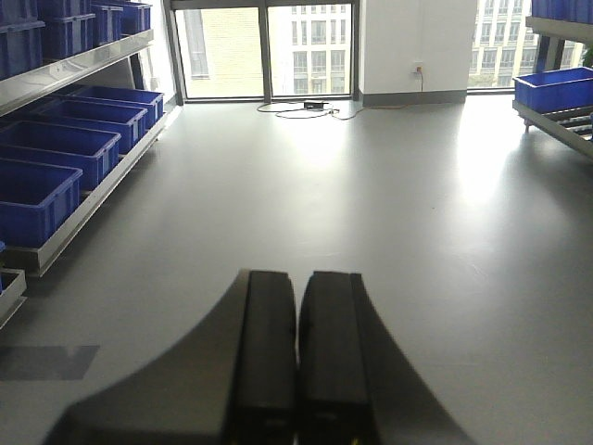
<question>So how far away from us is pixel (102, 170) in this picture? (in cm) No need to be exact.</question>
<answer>Approximately 201 cm</answer>
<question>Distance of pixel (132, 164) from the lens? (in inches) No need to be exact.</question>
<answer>Approximately 94 in</answer>
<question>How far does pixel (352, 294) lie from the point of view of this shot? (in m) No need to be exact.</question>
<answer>Approximately 0.11 m</answer>
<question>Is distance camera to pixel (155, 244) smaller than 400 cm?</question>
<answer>Yes</answer>
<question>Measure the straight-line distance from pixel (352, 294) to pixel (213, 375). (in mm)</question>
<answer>Approximately 44 mm</answer>
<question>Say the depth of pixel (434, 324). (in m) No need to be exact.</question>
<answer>Approximately 1.49 m</answer>
